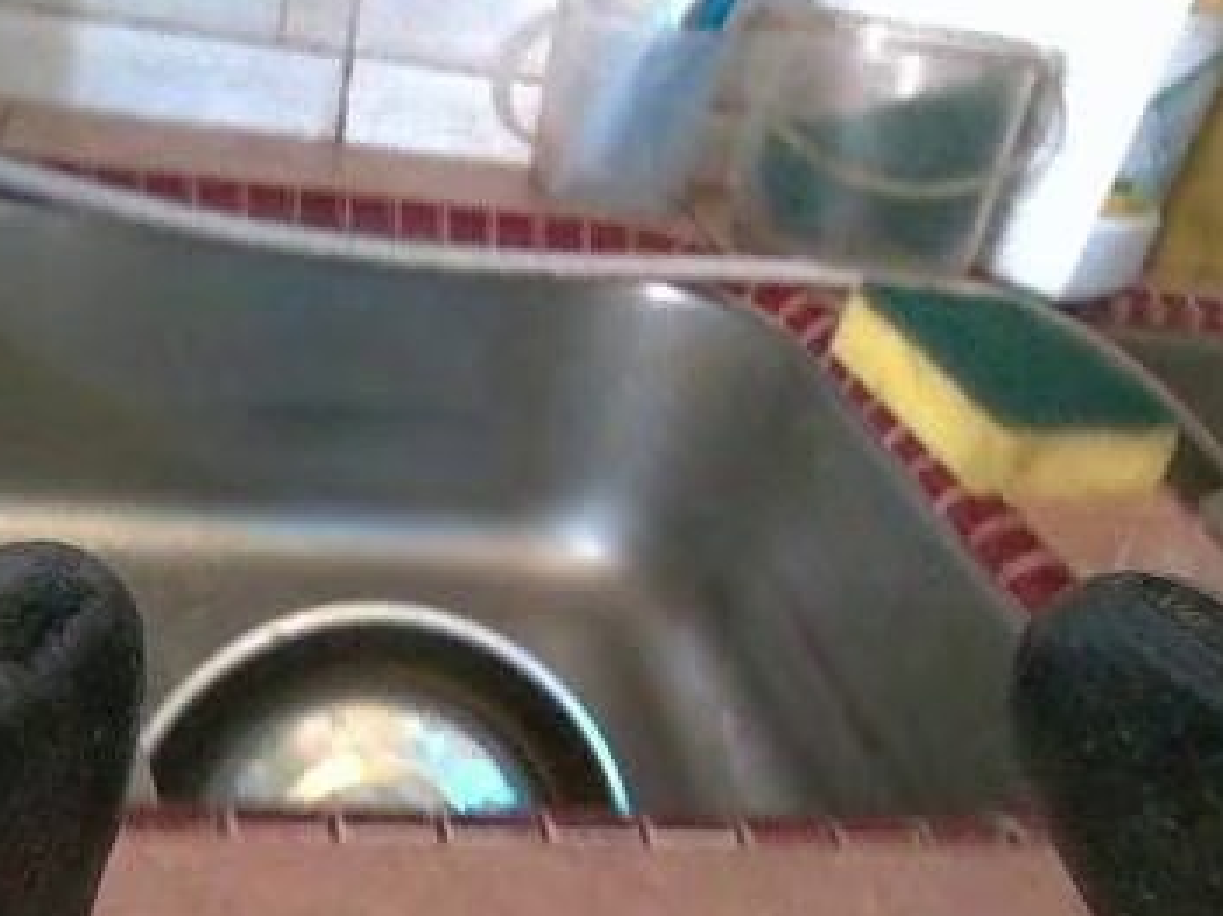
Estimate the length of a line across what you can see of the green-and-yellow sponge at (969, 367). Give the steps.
Physical span: about 10.8 cm
Edge pixels: (865, 292), (1142, 492)
Apparent span = sqrt((1142 - 865)^2 + (492 - 292)^2) = 342 px
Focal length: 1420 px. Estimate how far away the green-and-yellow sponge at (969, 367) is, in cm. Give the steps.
Depth = focal length * physical span / apparent span = 1420 * 10.8 / 342 = 44.8 cm
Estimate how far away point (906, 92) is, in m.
0.51
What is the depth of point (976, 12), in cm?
60.9
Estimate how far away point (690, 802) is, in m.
0.51
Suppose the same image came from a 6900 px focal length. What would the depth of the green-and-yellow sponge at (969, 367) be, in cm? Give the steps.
Depth = focal length * physical span / apparent span = 6900 * 10.8 / 342 = 217.9 cm
